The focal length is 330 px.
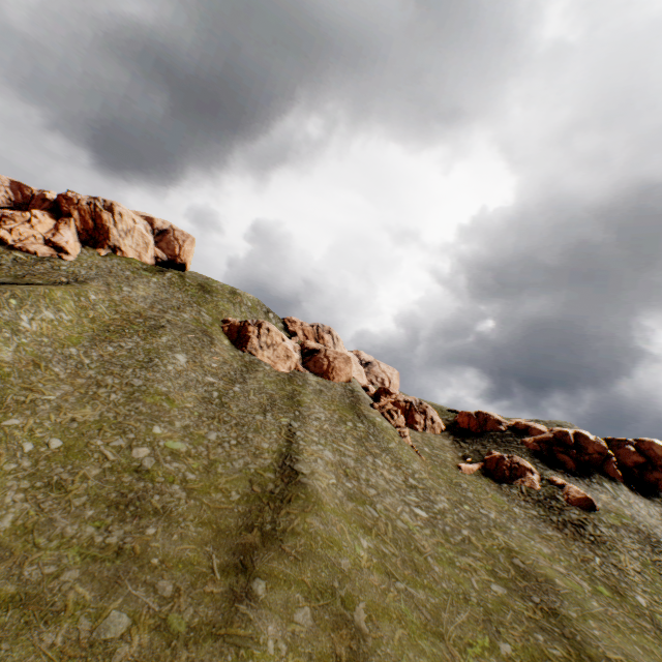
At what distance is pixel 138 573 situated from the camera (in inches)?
680

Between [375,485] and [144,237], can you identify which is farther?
[144,237]

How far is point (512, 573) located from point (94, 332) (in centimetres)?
4837

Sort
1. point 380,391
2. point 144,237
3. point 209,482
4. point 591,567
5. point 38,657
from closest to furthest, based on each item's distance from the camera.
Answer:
1. point 38,657
2. point 209,482
3. point 591,567
4. point 380,391
5. point 144,237

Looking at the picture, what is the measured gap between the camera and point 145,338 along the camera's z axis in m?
43.5

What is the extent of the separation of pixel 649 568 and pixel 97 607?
43.0 metres

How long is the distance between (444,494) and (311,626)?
2294 centimetres

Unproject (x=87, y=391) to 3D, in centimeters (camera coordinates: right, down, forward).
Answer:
(-2252, 559, 3059)

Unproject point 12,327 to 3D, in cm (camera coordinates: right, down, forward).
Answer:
(-3013, -34, 3136)

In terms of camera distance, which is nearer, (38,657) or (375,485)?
(38,657)

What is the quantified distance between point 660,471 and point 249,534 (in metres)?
57.9

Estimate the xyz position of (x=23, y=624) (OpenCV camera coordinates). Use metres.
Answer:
(-13.04, 12.42, 14.02)

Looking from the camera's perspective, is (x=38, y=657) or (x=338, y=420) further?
(x=338, y=420)

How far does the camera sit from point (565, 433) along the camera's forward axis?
47.3m

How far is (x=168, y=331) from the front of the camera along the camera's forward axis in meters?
48.1

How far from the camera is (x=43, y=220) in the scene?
59.3 meters

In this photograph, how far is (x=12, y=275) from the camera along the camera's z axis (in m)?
46.0

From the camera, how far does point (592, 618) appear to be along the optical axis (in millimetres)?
22719

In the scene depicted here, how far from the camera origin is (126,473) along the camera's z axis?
78.3ft

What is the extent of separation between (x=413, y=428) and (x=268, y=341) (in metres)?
28.5

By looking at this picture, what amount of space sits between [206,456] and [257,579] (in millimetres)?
12219

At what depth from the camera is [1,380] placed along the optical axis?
26.6 m

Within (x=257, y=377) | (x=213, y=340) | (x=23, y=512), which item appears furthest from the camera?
(x=213, y=340)
